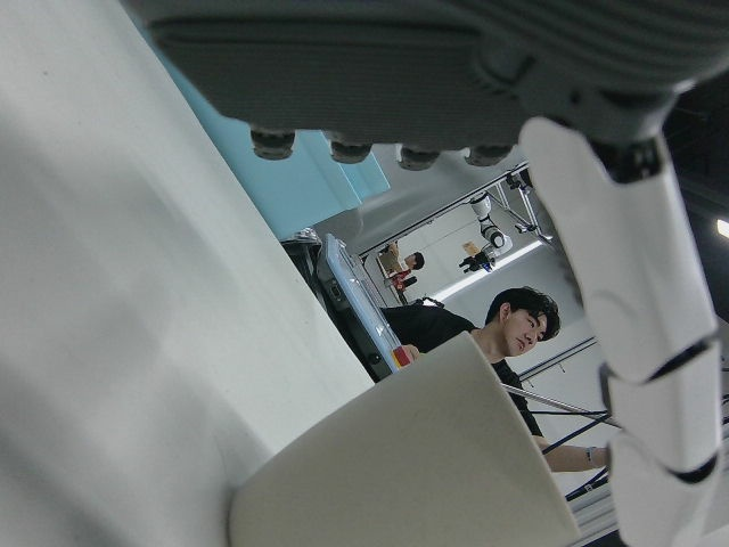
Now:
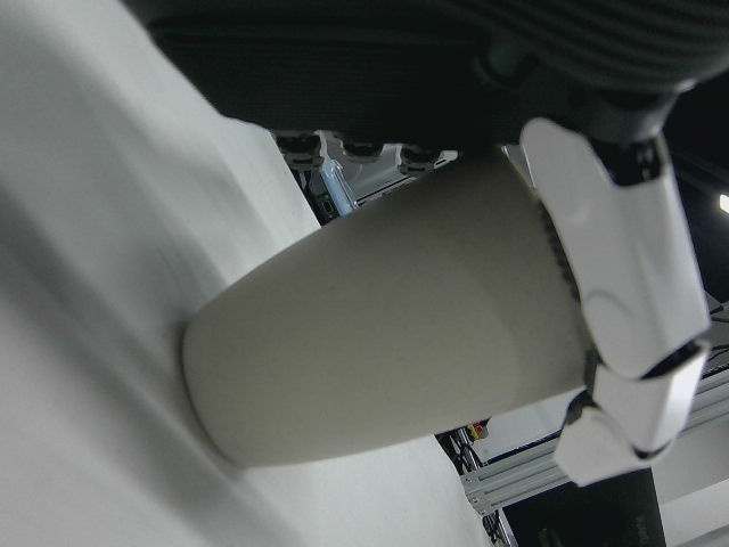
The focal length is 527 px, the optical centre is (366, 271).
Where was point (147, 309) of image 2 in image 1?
[206, 503]
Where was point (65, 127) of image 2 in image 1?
[133, 356]
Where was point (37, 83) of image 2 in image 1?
[111, 328]
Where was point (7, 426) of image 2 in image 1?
out of view
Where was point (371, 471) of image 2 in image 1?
out of view
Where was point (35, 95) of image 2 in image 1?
[111, 339]
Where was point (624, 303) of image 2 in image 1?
on the gripper
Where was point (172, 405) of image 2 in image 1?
out of view
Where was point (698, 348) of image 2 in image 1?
on the gripper
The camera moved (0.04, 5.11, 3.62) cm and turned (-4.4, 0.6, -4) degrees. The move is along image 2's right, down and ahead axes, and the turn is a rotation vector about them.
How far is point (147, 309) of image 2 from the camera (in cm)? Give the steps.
Match in image 1: (206, 503)
Lens distortion: small
Without the rotation = (206, 503) rotated by (4.4, -0.6, 4) degrees = (191, 445)
Parallax in y = 445 - 309 = 136 px
Pixels from centre = 445 - 271 = 174 px
Depth = (focal length · move down - pixels from centre · move ahead) / parallax = (527 · 5.11 - 174 · 3.62) / 136 = (2692.97 - 629.88) / 136 = 2063.09 / 136 = 15.2 cm
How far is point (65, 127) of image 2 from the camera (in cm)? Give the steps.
Match in image 1: (133, 356)
Lens distortion: small
Without the rotation = (133, 356) rotated by (4.4, -0.6, 4) degrees = (124, 299)
Parallax in y = 299 - 127 = 172 px
Pixels from centre = 299 - 271 = 28 px
Depth = (focal length · move down - pixels from centre · move ahead) / parallax = (527 · 5.11 - 28 · 3.62) / 172 = (2692.97 - 101.36) / 172 = 2591.61 / 172 = 15.1 cm
